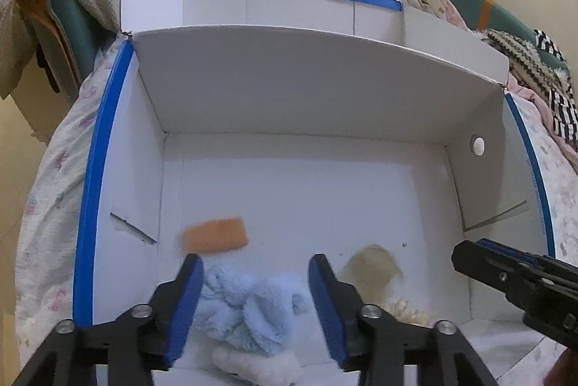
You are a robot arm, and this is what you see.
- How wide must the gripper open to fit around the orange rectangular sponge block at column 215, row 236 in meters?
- 0.03 metres
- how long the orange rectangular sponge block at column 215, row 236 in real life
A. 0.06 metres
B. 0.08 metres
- A.
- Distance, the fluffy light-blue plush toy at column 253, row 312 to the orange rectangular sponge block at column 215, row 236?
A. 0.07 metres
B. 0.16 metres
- A.
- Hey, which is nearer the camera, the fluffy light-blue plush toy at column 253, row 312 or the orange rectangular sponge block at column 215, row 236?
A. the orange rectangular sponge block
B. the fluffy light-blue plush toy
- B.
